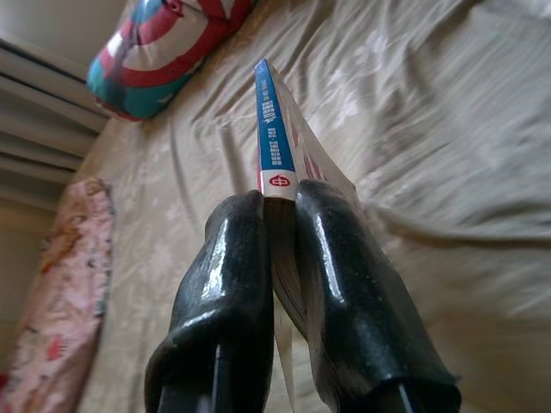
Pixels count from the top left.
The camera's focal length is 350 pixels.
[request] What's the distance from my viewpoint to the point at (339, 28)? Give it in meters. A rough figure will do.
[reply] 0.49 meters, roughly.
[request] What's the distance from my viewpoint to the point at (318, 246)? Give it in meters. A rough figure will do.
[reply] 0.07 meters, roughly.
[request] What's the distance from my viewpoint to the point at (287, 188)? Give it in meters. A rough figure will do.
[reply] 0.10 meters, roughly.
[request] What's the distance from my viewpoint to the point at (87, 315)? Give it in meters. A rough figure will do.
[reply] 0.78 meters, roughly.
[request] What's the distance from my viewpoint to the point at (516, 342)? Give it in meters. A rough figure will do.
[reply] 0.22 meters, roughly.
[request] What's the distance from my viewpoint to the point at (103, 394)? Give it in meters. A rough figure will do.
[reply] 0.64 meters, roughly.
